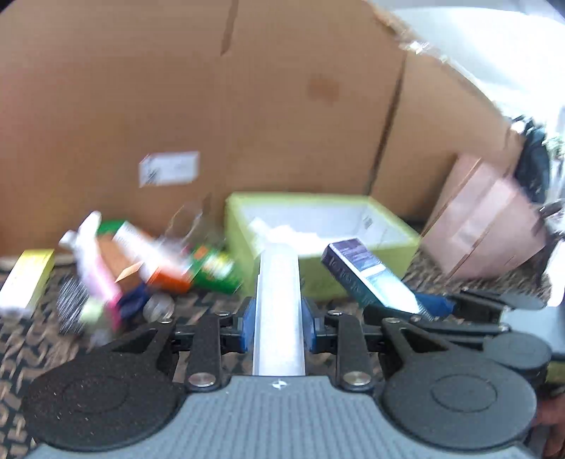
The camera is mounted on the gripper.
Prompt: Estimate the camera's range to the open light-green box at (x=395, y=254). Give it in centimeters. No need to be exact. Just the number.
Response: 38

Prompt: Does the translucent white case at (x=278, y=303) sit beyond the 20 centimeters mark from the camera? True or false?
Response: False.

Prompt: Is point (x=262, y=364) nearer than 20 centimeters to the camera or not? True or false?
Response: True.

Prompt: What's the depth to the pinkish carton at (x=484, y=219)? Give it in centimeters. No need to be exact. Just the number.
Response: 44

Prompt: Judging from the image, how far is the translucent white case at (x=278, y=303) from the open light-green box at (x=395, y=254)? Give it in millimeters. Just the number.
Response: 299

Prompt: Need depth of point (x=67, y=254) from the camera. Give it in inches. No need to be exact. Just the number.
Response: 13

